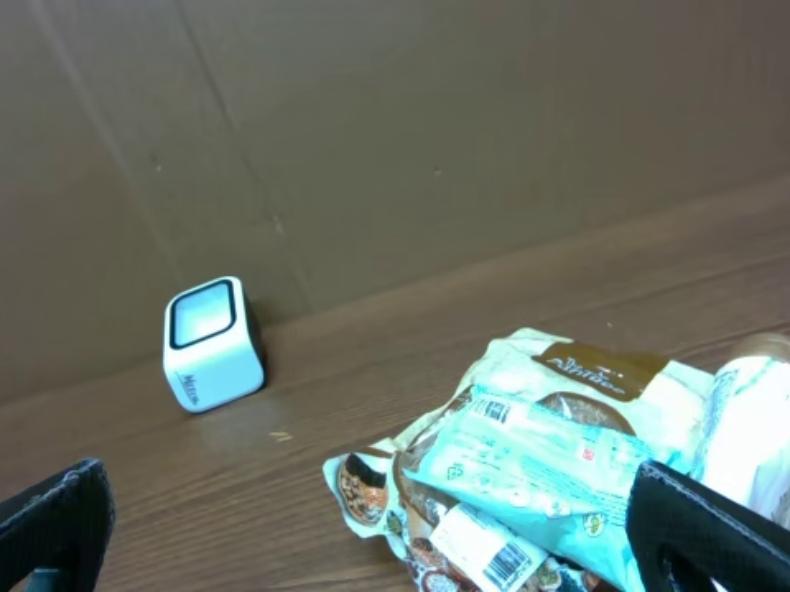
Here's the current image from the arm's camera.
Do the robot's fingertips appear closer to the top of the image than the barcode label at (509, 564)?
yes

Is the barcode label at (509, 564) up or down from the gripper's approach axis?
down

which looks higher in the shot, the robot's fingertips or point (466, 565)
the robot's fingertips

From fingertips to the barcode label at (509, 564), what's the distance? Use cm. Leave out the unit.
20.3

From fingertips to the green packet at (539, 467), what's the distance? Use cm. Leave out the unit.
20.8

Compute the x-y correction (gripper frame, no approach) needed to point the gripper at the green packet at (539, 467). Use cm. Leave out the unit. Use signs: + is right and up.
8.8, -12.5

